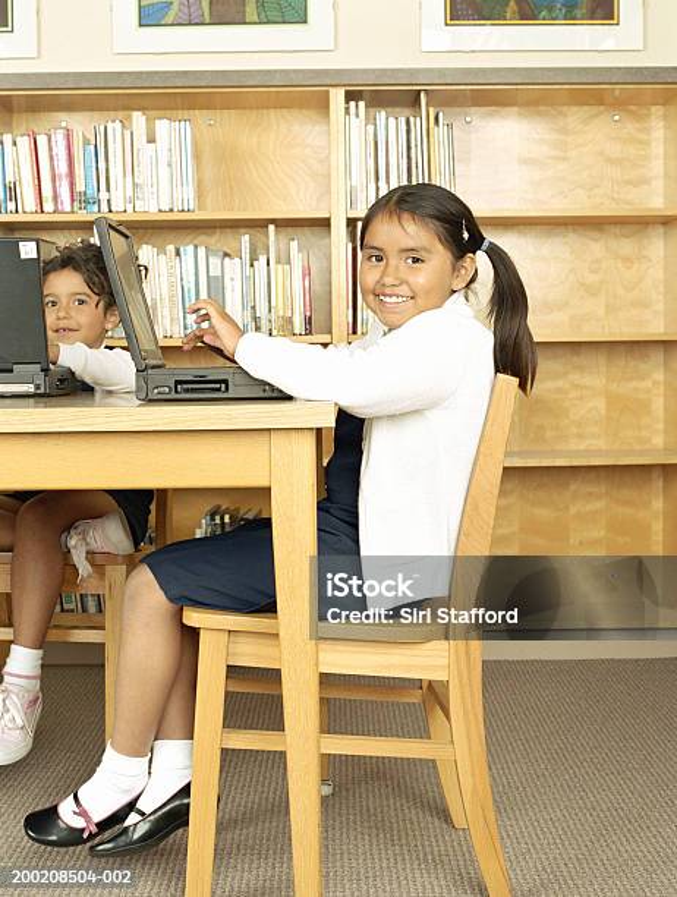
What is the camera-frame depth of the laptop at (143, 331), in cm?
173.4
